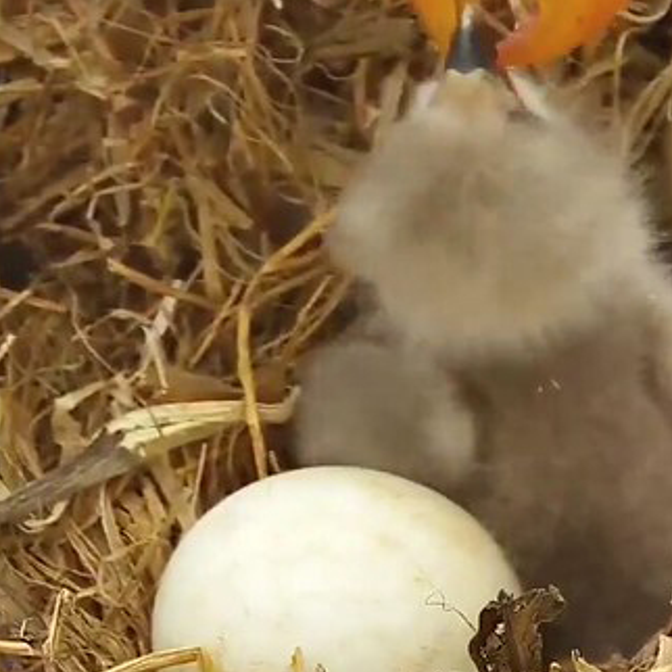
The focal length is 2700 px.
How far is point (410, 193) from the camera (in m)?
0.537
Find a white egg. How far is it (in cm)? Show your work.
Position in the image: (324, 589)
Endpoints: (153, 622), (504, 556)
Size in pixels = sqrt((504 - 153)**2 + (622 - 556)**2) = 357 px
Actual size ~ 6.6 cm
Depth = focal length * actual size / size in pixels = 2700 * 6.6 / 357 = 49.9 cm
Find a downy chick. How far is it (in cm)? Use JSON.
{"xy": [562, 362], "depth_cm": 54.3}
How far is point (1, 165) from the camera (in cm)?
61.7
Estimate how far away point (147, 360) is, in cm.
57.8
